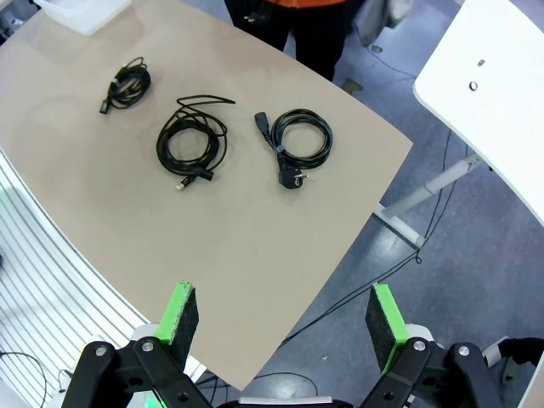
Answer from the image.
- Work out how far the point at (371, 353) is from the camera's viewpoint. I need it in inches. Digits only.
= 53.5
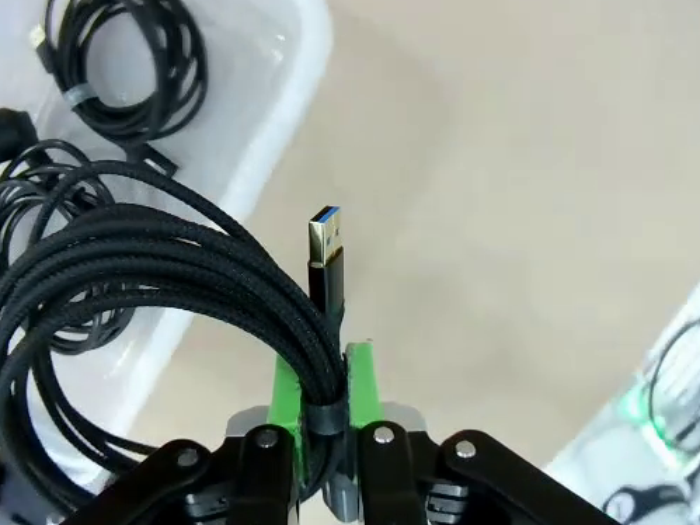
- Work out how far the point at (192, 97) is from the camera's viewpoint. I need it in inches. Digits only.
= 11.3
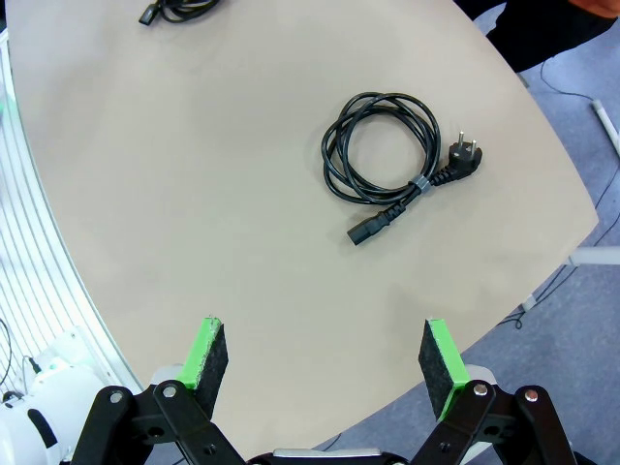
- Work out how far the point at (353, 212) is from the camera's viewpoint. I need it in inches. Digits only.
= 14.3
